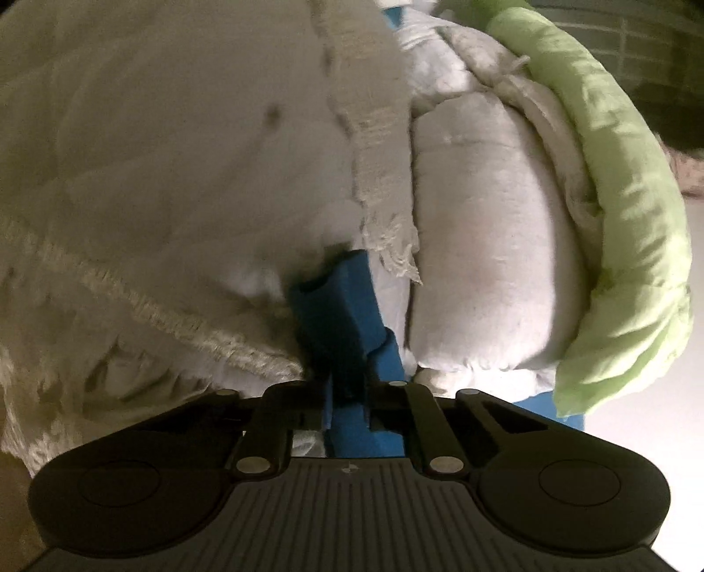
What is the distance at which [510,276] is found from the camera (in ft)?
0.918

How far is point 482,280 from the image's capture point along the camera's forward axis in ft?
0.953

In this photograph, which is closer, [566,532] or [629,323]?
[566,532]

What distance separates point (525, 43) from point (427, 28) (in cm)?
14.8

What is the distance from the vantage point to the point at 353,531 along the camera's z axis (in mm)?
44

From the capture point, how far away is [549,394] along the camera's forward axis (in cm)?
55.8

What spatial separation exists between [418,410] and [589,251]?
311 mm

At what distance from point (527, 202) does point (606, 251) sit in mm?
96

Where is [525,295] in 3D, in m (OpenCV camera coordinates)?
(0.164, 0.001, 0.275)

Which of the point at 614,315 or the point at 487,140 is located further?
the point at 487,140

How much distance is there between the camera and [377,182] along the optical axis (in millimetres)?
208

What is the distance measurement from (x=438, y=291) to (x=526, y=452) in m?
0.263

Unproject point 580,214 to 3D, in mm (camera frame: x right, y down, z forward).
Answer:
(242, -84, 273)

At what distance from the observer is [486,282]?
0.289m

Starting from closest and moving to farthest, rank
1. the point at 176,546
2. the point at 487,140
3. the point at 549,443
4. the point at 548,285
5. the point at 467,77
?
the point at 176,546 < the point at 549,443 < the point at 548,285 < the point at 487,140 < the point at 467,77

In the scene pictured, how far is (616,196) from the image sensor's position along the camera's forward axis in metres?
0.221

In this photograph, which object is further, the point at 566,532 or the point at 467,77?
the point at 467,77

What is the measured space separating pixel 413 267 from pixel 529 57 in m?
0.350

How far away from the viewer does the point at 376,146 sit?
18.0cm

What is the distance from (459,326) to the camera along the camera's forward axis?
301mm

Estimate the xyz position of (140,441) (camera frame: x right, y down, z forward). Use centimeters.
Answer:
(-5.0, 3.5, 6.1)

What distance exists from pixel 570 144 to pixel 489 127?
97 millimetres

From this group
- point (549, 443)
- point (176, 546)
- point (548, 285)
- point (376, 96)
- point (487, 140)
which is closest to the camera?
point (176, 546)
